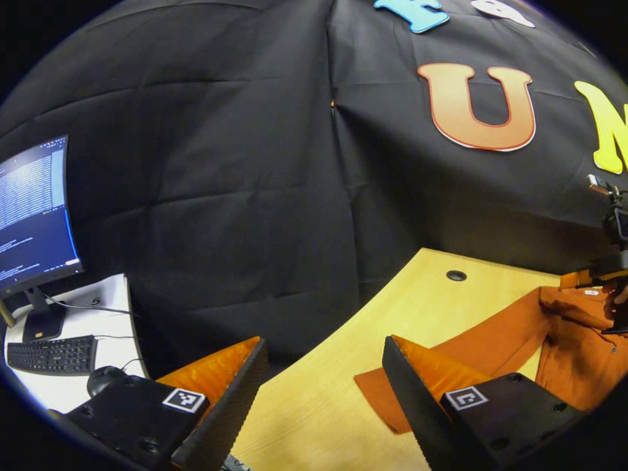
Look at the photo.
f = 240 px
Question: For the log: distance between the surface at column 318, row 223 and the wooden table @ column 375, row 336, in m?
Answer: 0.419

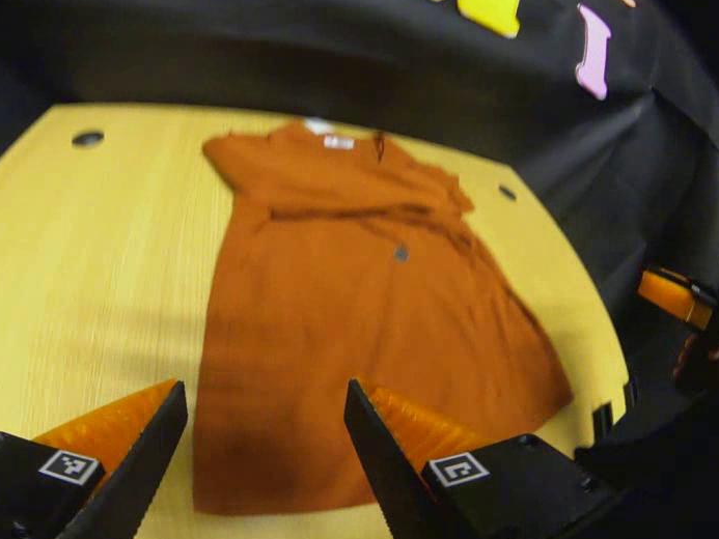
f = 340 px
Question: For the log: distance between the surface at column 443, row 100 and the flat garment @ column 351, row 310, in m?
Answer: 0.526

